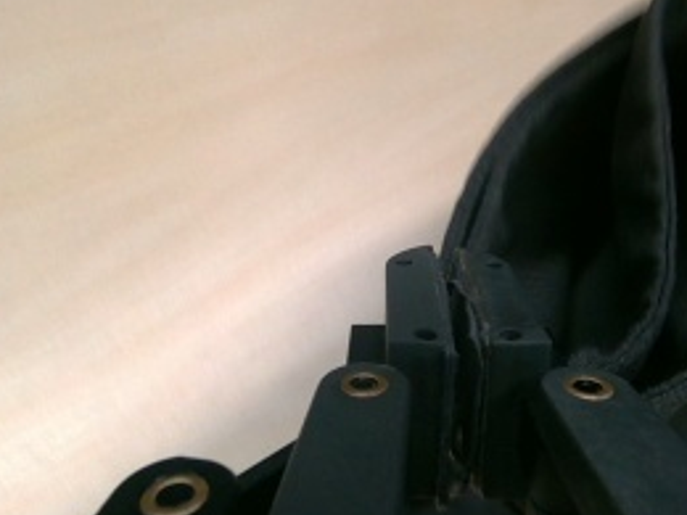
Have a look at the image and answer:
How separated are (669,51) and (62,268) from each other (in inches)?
9.28

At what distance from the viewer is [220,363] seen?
225 mm

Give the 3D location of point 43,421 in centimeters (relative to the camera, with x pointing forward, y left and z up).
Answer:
(20.8, 10.4, -5.7)

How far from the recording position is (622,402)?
0.219 feet

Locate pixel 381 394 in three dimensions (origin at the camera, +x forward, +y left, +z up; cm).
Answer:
(7.1, -0.5, -1.7)

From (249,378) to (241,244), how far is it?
66 mm

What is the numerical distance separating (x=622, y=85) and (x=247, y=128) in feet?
0.635

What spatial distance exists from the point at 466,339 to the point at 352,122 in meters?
0.239

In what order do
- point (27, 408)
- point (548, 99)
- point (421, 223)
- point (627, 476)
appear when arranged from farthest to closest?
point (421, 223) > point (27, 408) > point (548, 99) > point (627, 476)

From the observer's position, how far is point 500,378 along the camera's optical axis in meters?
0.079

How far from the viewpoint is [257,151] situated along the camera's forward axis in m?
0.295

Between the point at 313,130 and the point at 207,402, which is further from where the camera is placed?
the point at 313,130

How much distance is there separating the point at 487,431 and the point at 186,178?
9.08 inches

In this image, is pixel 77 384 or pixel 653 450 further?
pixel 77 384

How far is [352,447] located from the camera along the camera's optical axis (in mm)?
62

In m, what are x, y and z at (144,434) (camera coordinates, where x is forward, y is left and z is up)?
(0.206, 0.069, -0.062)

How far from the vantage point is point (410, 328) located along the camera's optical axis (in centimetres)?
8.4

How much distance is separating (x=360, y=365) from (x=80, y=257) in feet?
0.679

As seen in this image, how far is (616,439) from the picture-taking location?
0.060m

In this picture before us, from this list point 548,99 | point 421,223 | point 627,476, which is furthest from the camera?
point 421,223

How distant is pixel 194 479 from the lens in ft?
0.204

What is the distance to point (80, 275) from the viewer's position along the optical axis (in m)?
0.246
